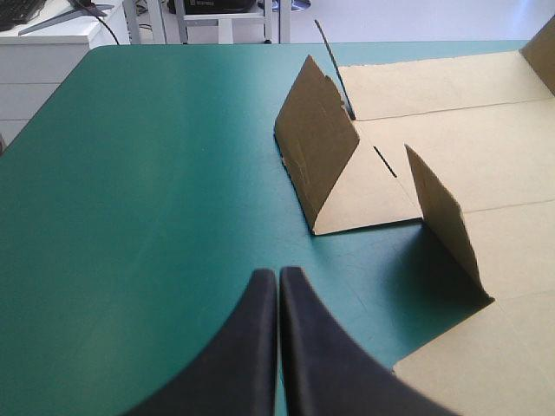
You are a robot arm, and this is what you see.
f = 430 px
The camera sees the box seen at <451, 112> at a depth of 54.3cm.
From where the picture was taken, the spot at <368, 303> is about 32.8cm away.
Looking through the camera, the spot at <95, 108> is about 56.2cm away.
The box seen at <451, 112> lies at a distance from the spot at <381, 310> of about 32.2cm.
